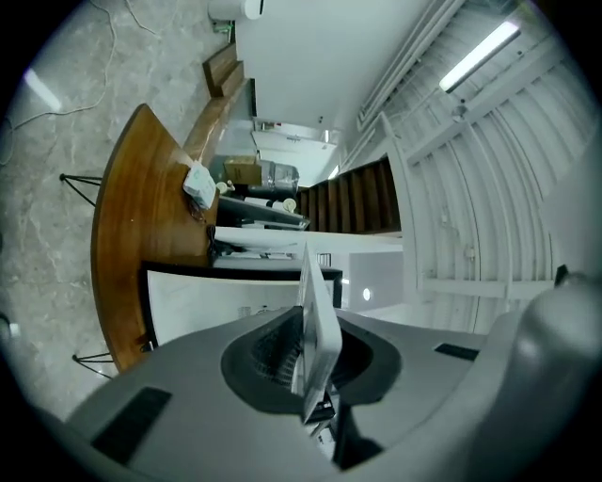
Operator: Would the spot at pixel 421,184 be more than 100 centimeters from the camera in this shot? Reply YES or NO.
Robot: YES
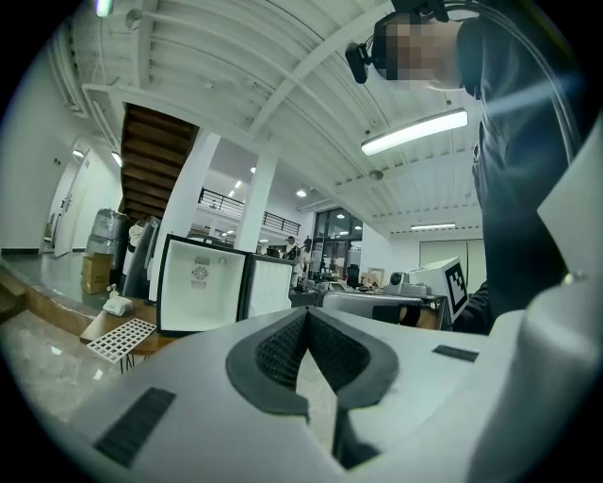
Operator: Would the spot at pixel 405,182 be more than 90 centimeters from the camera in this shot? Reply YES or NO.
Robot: YES
